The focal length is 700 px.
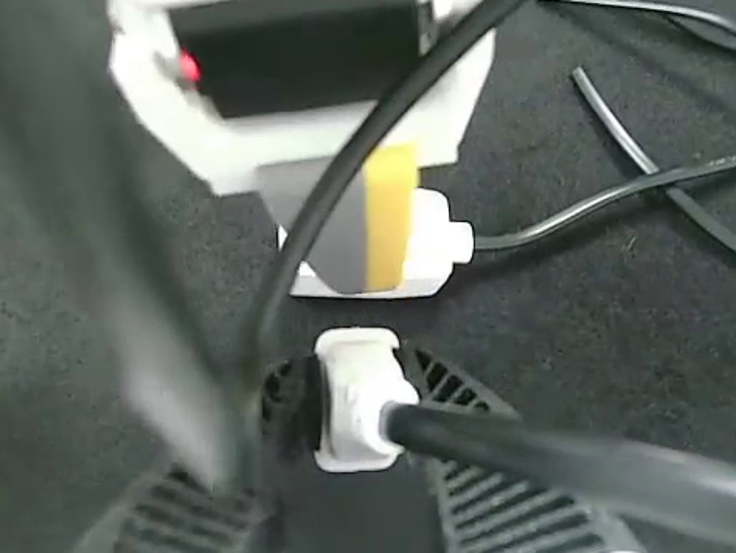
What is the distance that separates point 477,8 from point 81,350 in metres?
0.154

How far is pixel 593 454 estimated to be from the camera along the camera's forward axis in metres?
0.070

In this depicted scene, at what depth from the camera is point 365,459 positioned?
0.402ft

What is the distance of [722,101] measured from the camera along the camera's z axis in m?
0.244

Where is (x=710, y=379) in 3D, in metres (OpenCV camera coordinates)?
(0.102, 0.031, 0.205)

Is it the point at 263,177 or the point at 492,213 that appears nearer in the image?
the point at 263,177

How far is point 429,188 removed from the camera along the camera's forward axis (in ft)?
0.735

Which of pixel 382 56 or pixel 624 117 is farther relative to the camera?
pixel 624 117

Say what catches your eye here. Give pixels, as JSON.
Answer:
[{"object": "thick black cable", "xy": [536, 457]}]

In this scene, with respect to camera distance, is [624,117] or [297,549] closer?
[297,549]

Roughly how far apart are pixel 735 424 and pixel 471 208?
100 mm

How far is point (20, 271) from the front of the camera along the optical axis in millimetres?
206

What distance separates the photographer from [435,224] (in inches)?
7.90

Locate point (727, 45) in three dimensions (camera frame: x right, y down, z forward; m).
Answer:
(0.131, -0.084, 0.252)

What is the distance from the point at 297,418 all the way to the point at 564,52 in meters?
0.186

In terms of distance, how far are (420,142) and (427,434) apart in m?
0.045

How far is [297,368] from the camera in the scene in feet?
0.421

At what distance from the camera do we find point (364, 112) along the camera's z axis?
0.334 feet
